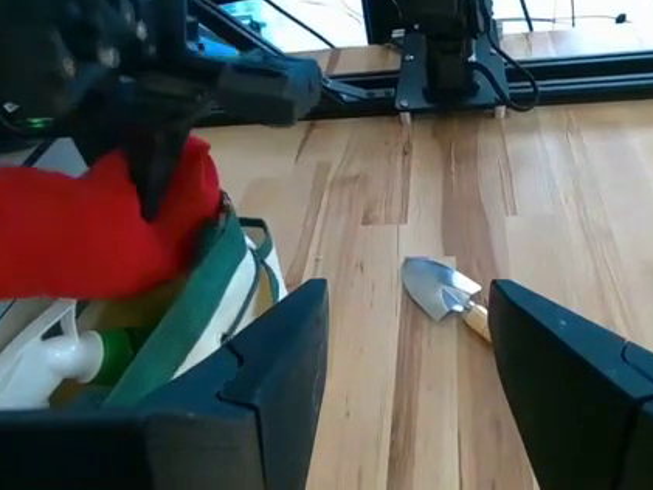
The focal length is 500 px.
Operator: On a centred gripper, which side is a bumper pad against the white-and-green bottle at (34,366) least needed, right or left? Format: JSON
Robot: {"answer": "right"}
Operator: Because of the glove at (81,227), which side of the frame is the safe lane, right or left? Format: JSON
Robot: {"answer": "right"}
